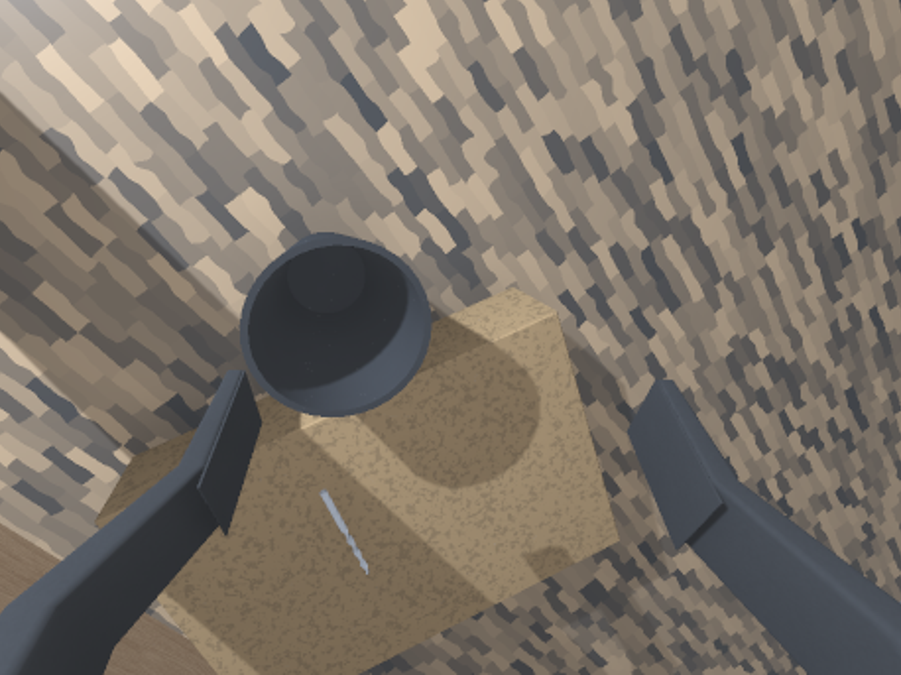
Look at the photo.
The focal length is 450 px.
- In this wrist-cam shot, is the drill bit on the left or the right side of the fingers? Answer in JSON.
- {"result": "left"}
- aligned with the cup within 50mm? Answer in JSON.
- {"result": false}
- Sideways distance, fingertips to the box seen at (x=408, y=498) in mm? Answer in JSON. Positive means right.
- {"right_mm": -9}
- Need the left-right offset of pixel (x=296, y=591) wrt the fingertips. In mm, please. Answer in JSON. Use signs: + is right.
- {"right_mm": -72}
- How far does the TCP still need to travel forward to reach the level of the drill bit in mm? Answer in JSON.
- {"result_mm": 29}
